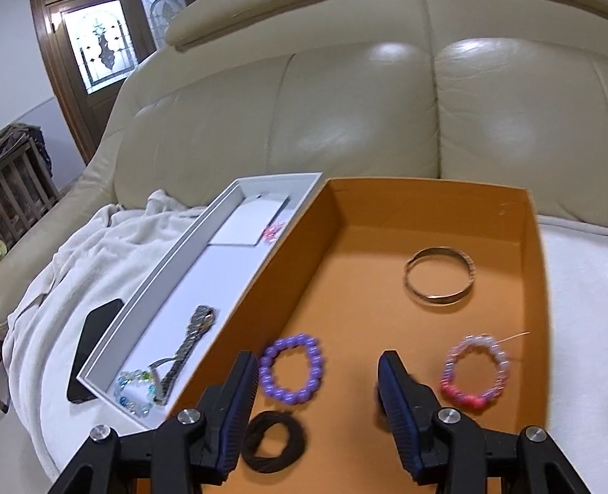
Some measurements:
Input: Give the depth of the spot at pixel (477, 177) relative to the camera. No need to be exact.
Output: ~33 cm.
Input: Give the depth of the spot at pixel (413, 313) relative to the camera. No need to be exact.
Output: ~22 cm.
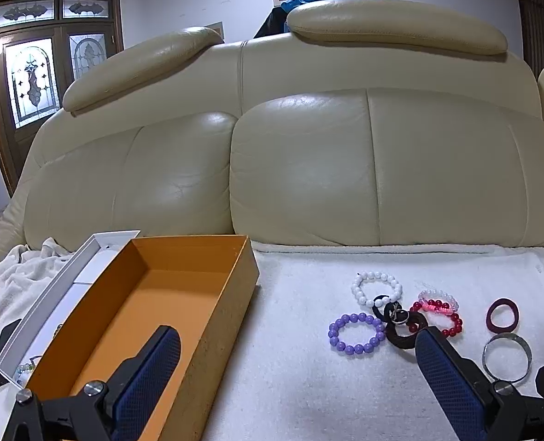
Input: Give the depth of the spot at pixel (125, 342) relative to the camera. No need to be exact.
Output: ~29 cm.
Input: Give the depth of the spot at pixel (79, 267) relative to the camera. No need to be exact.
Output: ~44 cm.
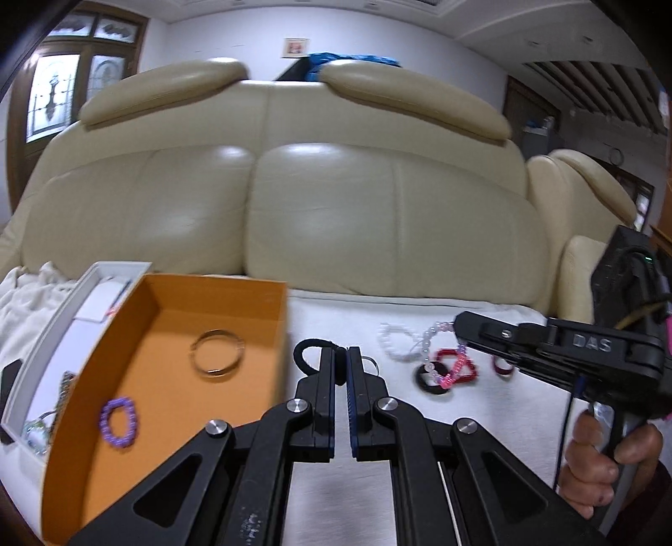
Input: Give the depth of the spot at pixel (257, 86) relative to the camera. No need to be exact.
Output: ~44 cm.
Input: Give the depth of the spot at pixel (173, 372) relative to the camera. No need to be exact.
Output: ~23 cm.
